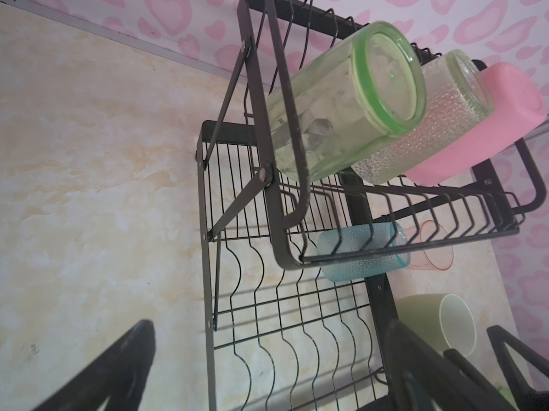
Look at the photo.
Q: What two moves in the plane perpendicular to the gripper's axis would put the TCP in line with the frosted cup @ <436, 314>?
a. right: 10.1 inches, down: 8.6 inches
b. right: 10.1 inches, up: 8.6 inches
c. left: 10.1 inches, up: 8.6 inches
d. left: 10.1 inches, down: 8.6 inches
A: a
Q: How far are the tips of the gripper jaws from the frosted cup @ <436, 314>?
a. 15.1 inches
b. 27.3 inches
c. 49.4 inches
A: a
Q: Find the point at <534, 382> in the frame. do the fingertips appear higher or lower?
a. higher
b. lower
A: a
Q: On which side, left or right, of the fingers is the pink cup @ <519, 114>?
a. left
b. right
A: b
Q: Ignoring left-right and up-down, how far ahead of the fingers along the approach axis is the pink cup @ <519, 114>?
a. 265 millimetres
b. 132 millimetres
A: b
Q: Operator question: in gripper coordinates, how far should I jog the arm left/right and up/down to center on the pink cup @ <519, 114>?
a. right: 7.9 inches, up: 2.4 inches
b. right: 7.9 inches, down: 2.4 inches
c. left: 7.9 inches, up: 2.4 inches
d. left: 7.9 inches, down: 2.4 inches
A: a
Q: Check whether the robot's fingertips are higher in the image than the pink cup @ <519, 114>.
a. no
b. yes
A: a
